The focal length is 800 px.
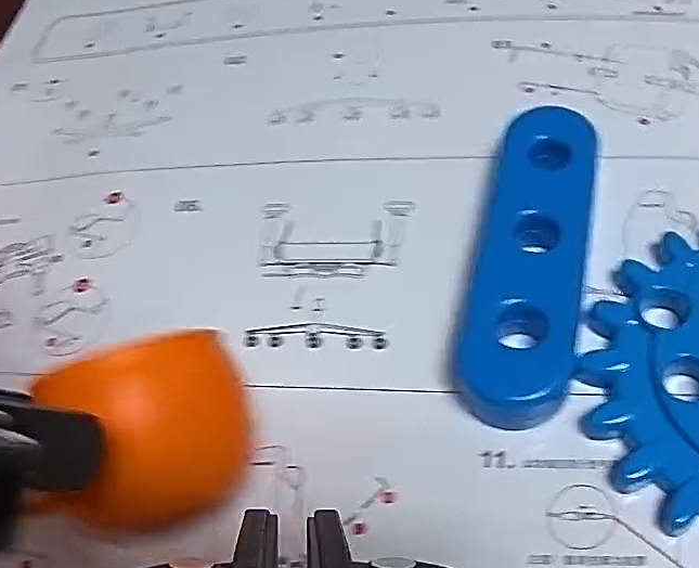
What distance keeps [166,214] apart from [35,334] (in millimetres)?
77

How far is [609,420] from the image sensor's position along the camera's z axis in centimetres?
24.4

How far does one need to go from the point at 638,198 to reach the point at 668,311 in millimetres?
55

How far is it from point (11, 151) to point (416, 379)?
0.255 m

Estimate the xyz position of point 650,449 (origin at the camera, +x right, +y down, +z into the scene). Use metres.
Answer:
(0.093, 0.050, 0.234)

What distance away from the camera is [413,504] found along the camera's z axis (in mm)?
250

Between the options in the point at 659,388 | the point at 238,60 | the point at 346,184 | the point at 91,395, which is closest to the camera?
the point at 91,395

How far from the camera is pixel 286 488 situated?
0.261 metres

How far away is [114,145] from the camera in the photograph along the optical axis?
0.379 meters

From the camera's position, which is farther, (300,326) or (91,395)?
(300,326)

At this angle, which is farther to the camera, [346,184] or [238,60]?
[238,60]

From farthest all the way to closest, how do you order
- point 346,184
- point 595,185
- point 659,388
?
point 346,184, point 595,185, point 659,388

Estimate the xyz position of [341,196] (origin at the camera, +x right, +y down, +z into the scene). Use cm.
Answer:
(-0.3, -3.6, 33.2)

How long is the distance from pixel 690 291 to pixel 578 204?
0.052m

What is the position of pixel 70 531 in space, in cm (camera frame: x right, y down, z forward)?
(-9.6, 8.6, 26.0)

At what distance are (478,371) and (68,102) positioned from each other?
0.908 ft

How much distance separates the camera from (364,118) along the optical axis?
0.357 m

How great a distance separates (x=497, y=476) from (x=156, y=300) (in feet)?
0.496

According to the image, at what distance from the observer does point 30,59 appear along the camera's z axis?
1.459 feet

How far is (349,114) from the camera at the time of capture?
0.361 m

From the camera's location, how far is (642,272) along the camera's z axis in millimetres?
272

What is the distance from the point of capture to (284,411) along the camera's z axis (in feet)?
0.914

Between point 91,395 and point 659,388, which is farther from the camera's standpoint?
point 659,388
